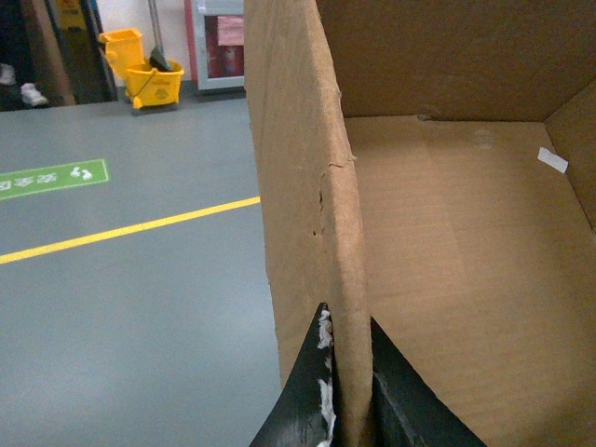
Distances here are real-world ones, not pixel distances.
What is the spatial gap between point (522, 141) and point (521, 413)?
0.249 metres

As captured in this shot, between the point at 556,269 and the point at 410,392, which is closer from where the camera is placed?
the point at 410,392

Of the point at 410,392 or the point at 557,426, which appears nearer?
the point at 410,392

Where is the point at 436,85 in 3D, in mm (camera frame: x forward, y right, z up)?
(307, 106, 121)

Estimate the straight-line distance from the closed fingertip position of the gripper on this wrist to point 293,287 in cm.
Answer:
3.1

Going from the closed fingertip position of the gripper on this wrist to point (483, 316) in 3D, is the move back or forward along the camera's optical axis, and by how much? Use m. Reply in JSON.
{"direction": "forward", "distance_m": 0.181}

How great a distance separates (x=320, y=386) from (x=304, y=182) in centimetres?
5.7

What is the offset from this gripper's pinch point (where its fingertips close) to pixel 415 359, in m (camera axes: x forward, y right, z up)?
(0.156, 0.066, -0.064)

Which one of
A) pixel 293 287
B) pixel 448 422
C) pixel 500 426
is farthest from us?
pixel 500 426

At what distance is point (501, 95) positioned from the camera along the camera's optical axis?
331mm

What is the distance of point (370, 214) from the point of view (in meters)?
0.296

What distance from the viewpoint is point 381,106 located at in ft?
1.064

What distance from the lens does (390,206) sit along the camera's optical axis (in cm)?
30.4

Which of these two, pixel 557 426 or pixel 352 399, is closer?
pixel 352 399

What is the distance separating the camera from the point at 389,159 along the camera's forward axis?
1.056 feet

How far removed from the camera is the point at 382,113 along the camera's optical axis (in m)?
0.333

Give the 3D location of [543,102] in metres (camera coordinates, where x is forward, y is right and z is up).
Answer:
(0.349, 0.221, 0.122)

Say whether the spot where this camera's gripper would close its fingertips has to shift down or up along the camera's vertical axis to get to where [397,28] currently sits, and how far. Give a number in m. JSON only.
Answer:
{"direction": "up", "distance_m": 0.158}

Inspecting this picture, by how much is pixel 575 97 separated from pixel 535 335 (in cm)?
22.6

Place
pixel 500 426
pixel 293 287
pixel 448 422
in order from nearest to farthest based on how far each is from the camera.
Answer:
1. pixel 448 422
2. pixel 293 287
3. pixel 500 426

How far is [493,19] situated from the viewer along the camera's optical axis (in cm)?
25.2

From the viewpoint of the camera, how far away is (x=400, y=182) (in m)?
0.315

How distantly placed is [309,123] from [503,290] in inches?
10.24

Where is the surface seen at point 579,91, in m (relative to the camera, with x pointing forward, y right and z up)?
(0.342, 0.249, 0.129)

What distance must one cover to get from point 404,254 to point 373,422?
225 mm

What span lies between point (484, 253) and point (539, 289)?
52mm

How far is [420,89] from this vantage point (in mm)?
311
